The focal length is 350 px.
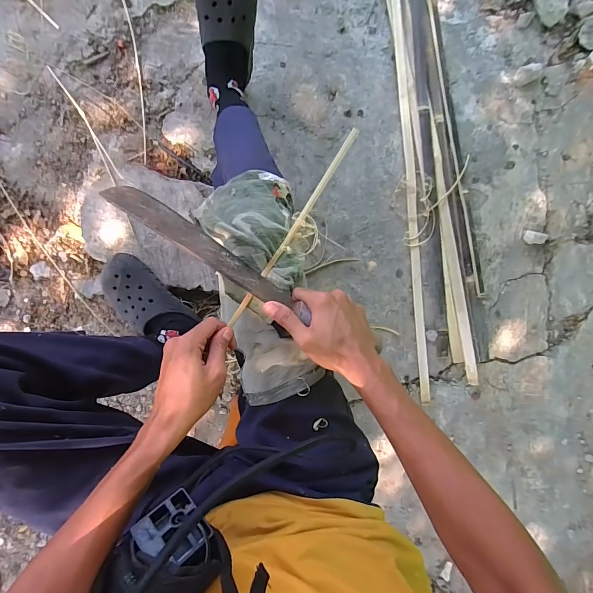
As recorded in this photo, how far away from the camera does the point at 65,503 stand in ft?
1.218

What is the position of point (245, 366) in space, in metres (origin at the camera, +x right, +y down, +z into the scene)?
(-0.077, 0.103, 0.492)

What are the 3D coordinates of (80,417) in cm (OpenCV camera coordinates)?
(-28.1, 15.7, 41.1)

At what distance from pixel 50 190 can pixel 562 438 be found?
1.341m

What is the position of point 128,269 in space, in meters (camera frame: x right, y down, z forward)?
(-0.345, -0.052, 0.681)

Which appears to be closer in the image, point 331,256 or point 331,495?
point 331,495

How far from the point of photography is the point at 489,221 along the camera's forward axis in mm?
908

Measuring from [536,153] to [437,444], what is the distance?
0.876 meters

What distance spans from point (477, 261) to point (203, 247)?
0.704 meters

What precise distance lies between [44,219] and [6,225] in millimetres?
85

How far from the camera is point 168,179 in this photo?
755 mm

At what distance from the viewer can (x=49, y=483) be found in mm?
363

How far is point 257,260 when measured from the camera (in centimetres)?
45.3

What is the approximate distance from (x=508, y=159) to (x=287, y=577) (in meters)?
1.003

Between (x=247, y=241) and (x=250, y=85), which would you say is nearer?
(x=247, y=241)

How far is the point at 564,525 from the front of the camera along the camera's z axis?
86.3cm

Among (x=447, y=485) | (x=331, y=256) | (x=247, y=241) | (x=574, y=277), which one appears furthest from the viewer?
(x=574, y=277)

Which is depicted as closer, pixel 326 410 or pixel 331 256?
pixel 326 410

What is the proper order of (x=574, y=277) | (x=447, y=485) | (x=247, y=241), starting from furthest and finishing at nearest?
1. (x=574, y=277)
2. (x=247, y=241)
3. (x=447, y=485)

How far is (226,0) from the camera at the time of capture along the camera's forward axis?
0.655 meters

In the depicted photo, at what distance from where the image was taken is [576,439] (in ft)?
2.910

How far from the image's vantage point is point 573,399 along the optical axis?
888 millimetres

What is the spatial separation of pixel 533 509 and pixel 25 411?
1082 millimetres
